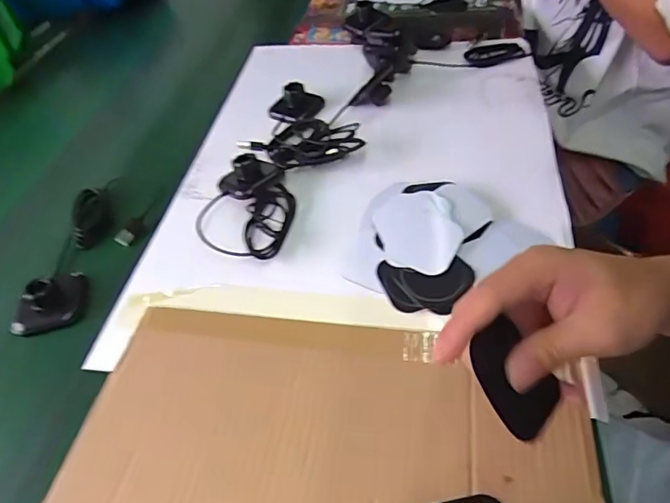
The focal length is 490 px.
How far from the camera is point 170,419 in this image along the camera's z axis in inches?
14.14

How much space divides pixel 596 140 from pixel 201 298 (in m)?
0.63

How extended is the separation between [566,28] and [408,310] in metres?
0.53

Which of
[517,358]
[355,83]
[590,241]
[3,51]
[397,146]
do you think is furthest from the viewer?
[590,241]

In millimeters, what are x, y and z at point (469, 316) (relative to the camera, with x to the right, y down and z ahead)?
(64, 31, 233)

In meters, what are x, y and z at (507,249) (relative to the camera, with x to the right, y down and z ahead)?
(0.147, -0.002, 0.419)

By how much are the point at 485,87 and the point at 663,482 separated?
17.24 inches

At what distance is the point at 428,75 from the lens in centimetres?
61.6

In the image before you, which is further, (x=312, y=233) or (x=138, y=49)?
(x=138, y=49)

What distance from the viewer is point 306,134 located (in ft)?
1.80

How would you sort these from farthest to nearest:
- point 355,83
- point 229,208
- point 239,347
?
1. point 355,83
2. point 229,208
3. point 239,347

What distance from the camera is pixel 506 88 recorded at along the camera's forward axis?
1.913 ft

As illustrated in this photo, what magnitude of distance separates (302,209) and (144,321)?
17.8cm

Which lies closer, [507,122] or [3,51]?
[507,122]

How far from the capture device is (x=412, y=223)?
43.1cm

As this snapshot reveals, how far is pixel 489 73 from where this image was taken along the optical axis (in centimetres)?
60.5

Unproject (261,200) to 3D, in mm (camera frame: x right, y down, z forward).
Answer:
(-73, -50, 486)

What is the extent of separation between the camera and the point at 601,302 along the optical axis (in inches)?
9.60

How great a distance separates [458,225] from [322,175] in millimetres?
159

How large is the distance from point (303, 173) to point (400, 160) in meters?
0.11

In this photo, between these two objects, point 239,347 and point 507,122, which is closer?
point 239,347

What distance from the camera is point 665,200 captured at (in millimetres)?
823

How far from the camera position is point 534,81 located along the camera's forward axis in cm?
58.5
